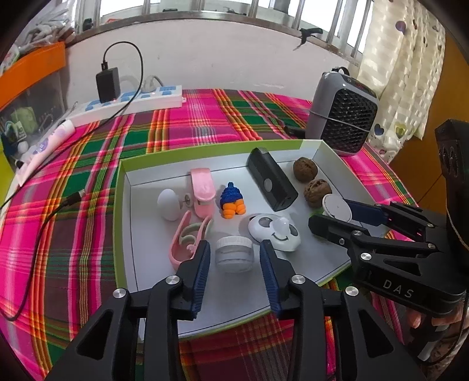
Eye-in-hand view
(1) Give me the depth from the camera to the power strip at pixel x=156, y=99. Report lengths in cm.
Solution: around 27 cm
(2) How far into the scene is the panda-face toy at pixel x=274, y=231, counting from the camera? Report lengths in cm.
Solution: around 13 cm
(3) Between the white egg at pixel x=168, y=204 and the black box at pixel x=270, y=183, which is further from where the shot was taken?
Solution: the black box
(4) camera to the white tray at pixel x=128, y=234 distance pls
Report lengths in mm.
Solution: around 126 mm
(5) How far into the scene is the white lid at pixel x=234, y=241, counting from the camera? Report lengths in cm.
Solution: around 11 cm
